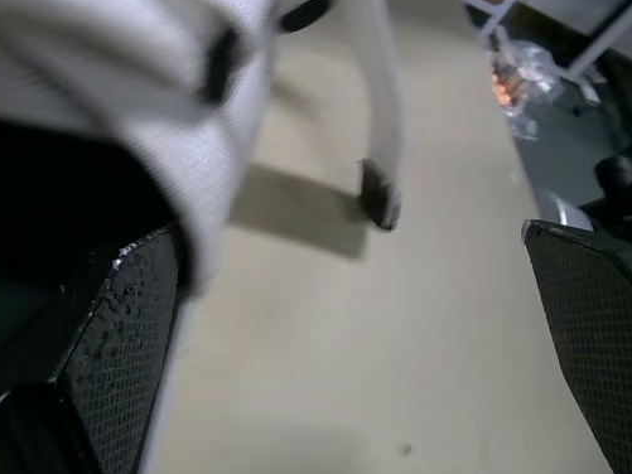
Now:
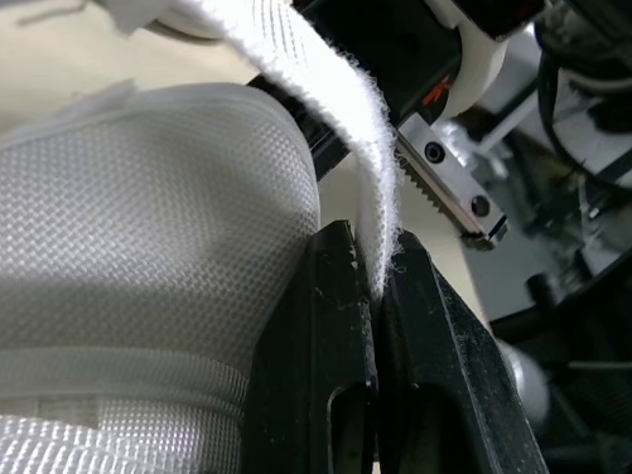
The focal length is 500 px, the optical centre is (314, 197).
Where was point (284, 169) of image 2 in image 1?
out of view
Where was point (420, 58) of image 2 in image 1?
out of view
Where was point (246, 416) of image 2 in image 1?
on the gripper
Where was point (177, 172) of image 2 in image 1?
out of view
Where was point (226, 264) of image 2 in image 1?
out of view
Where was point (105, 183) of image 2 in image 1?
out of view
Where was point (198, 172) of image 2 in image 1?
out of view
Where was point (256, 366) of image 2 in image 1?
on the gripper
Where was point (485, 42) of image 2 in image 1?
out of view
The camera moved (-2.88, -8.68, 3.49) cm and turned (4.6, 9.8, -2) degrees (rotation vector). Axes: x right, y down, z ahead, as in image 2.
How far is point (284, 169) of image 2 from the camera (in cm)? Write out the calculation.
Same point in image 1: out of view, so can't triangulate
Depth ≈ 9.2 cm
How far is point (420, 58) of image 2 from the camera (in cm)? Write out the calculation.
Same point in image 1: out of view, so can't triangulate
Depth ≈ 12.3 cm
